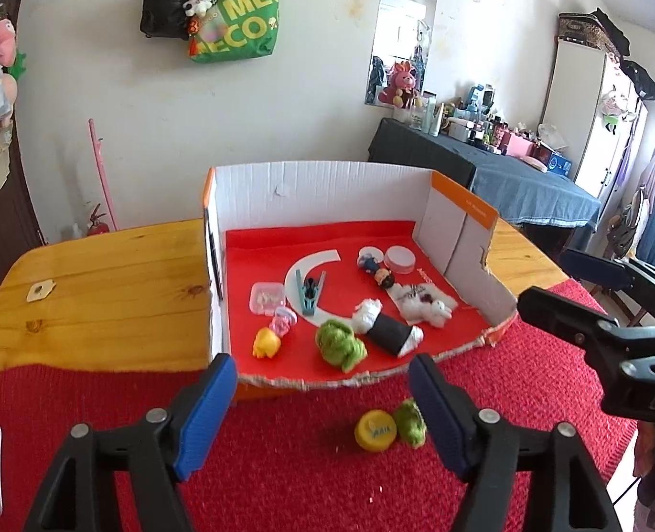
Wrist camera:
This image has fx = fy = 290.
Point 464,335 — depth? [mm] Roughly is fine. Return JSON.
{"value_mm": 261}
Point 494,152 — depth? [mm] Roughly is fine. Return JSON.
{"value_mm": 1108}
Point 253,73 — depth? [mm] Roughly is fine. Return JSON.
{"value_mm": 989}
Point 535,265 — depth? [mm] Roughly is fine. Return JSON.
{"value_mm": 426}
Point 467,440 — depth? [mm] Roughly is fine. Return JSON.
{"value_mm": 61}
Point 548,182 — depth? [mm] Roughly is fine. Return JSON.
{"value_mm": 962}
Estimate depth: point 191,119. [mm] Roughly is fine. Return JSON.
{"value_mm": 1024}
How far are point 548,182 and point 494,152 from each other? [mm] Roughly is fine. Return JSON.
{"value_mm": 285}
